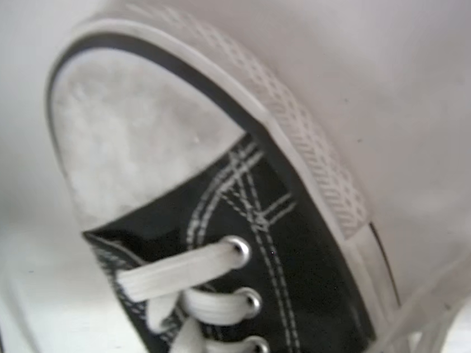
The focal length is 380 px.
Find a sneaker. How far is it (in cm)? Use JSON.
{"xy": [222, 212], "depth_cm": 10.2}
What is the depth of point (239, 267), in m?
0.107
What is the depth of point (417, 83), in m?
0.102
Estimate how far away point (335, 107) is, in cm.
11.3
